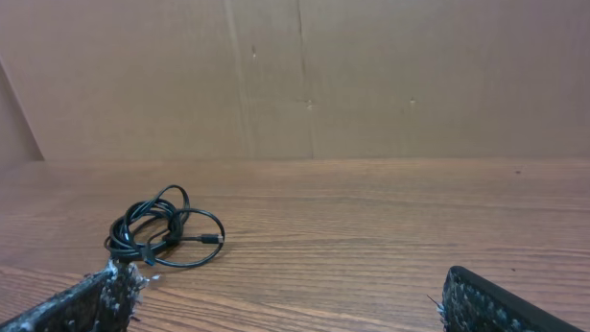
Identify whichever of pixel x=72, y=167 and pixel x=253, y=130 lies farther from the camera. pixel x=72, y=167
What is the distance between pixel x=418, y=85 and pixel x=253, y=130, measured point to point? 33.7 cm
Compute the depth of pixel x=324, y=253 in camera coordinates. 38.5 cm
